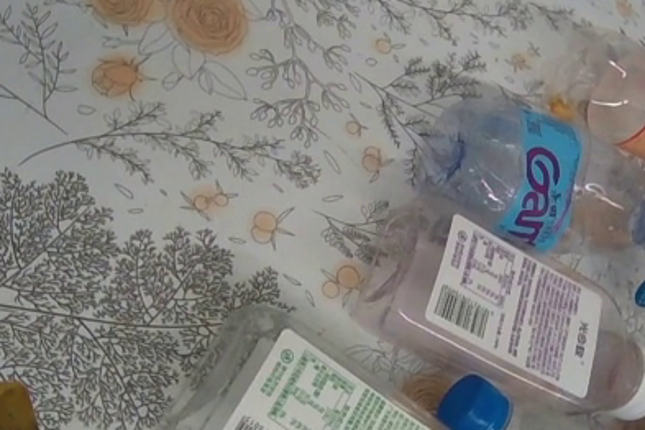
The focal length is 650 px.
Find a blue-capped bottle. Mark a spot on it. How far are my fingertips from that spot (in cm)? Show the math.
Where the fingertips would meet: pixel (352, 411), depth ≈ 9.3 cm
Blue-capped bottle: pixel (545, 186), depth ≈ 31.1 cm
Ahead = object depth - fingertip depth = 31.1 - 9.3 = 21.8 cm
Right of the fingertips ≈ 9.8 cm
Down from the fingertips ≈ -2.8 cm
Total distance = √(ahead² + right² + down²) = √(21.8² + 9.8² + (-2.8)²) = 24.1 cm
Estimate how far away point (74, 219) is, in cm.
26.3
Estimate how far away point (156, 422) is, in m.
0.254
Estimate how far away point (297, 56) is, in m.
0.331
